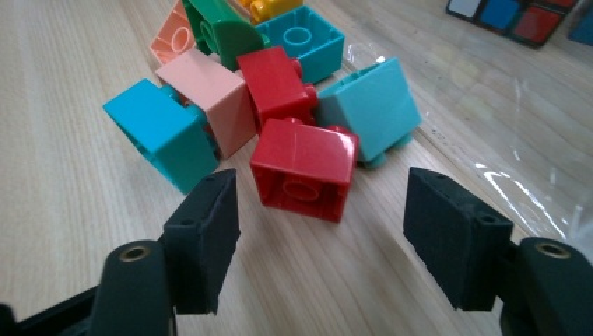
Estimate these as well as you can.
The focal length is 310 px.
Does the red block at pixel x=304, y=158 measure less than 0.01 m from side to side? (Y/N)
N
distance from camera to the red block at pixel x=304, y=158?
0.094 m
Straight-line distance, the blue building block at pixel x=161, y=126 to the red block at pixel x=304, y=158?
0.050 m
